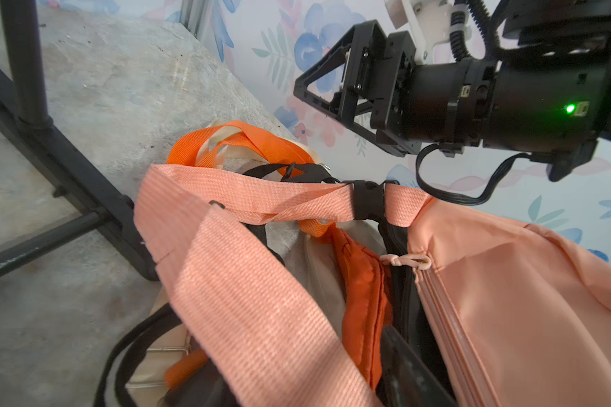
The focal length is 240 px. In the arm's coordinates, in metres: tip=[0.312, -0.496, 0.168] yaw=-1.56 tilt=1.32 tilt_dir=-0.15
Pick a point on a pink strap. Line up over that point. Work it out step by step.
Pink strap: pixel (261, 196)
Where the gripper would land: (317, 335)
Error right in the image ≈ -0.011 m
Error up in the image ≈ 0.154 m
Image right, in the arm's axes = (cos(yaw), sin(yaw)) = (cos(-1.56), sin(-1.56)) = (0.011, -1.000)
Image up, in the arm's axes = (-sin(yaw), cos(yaw)) = (1.000, 0.011)
Move = error right * image right + error up * image up = -0.011 * (0.011, -1.000) + 0.154 * (1.000, 0.011) = (0.154, 0.013) m
Goal = tip + move = (0.312, -0.496) + (0.154, 0.013) = (0.466, -0.483) m
Distance to move = sqrt(0.154^2 + 0.013^2) = 0.155 m
Lined up before the move (within 0.02 m)? 0.155 >= 0.02, so no
